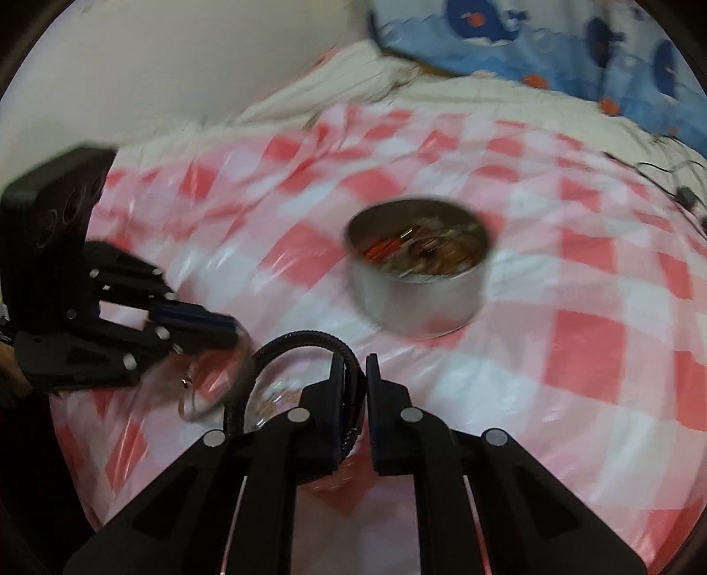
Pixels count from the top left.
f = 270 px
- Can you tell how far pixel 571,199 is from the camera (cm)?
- Estimated at 21.6cm.
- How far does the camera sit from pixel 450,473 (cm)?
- The depth is 5.5cm.
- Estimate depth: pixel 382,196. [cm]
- 26.4cm from the camera.
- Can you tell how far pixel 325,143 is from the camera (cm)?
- Approximately 38.4cm.
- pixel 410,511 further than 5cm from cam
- Yes.
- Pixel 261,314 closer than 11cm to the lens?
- No.
